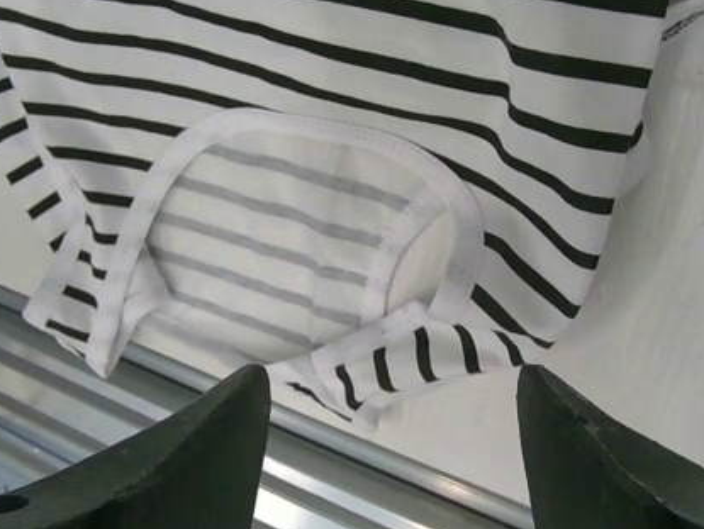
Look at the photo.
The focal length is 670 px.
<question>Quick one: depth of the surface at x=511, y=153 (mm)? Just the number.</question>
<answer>210</answer>
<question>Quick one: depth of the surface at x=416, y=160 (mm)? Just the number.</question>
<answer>248</answer>
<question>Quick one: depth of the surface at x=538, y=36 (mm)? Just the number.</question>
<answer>181</answer>
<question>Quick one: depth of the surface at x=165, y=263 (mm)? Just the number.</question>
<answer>318</answer>
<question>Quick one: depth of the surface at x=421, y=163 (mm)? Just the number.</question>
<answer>247</answer>
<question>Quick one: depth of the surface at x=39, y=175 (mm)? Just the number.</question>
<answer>329</answer>
